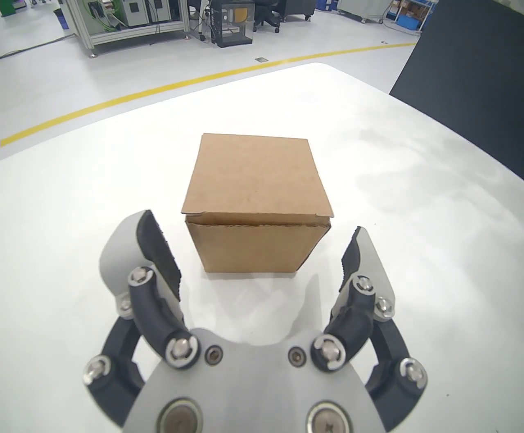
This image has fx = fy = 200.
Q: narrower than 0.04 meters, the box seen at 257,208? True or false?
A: false
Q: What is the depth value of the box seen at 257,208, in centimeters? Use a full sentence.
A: The range from the camera to the box seen at 257,208 is 10.7 centimeters.
